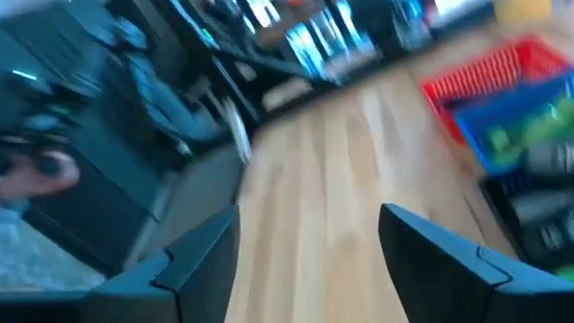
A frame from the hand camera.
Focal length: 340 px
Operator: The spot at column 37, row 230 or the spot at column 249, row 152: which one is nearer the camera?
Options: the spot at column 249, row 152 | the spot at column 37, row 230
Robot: the spot at column 249, row 152
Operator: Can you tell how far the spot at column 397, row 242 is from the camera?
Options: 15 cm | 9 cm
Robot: 9 cm
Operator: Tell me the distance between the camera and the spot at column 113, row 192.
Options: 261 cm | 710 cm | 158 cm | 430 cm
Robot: 261 cm
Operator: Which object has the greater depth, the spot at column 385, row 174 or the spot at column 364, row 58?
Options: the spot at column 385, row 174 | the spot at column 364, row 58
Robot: the spot at column 364, row 58
